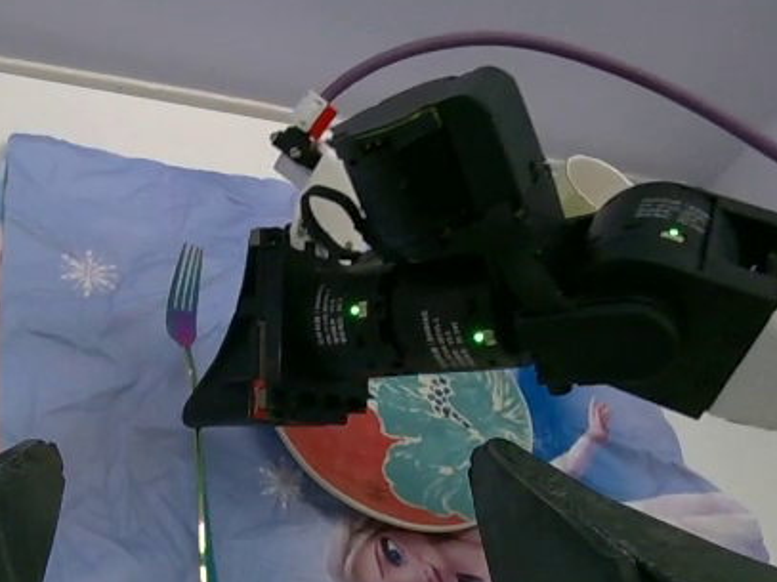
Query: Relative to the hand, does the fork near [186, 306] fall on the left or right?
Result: left
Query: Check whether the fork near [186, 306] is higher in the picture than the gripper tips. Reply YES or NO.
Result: YES
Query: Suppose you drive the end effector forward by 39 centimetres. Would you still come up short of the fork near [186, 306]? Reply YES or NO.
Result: NO
